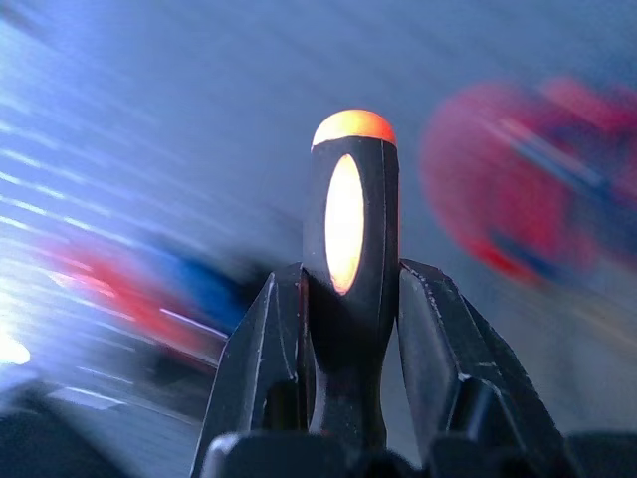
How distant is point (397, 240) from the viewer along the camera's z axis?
0.10 m

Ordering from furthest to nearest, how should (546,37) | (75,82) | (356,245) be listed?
(75,82) → (546,37) → (356,245)

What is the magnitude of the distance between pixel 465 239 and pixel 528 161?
0.154ft

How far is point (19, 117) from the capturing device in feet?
0.79

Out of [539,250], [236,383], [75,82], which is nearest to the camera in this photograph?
[236,383]

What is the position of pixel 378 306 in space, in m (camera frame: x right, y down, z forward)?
(0.014, 0.015, 0.092)

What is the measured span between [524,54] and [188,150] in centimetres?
17.3

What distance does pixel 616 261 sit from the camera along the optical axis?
0.18 meters

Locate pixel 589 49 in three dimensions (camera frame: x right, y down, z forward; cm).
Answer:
(10.7, -7.5, 15.1)

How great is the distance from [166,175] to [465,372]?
0.21 metres

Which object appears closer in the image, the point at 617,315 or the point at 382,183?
the point at 382,183

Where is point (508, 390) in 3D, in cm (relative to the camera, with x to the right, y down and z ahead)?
(3.1, 2.4, 6.3)

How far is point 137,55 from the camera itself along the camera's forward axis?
205 mm

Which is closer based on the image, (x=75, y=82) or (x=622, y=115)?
(x=622, y=115)

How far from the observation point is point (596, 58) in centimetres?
15.2

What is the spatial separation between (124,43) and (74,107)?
55 mm

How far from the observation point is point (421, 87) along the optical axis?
17.4 cm

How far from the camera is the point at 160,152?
8.98 inches

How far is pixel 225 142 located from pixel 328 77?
68 mm

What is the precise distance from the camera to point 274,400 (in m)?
0.06

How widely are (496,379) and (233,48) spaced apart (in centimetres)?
18.6

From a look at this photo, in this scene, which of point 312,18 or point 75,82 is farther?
point 75,82

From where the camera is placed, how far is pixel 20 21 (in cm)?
21.3
